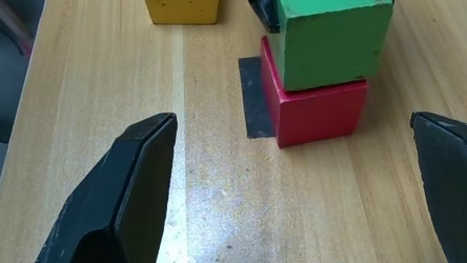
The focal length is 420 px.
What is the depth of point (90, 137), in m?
0.212
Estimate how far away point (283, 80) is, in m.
0.171
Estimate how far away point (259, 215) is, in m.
0.187
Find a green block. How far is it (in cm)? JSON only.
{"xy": [334, 3], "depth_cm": 14.7}
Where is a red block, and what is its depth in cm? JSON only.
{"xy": [323, 112], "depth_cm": 18.8}
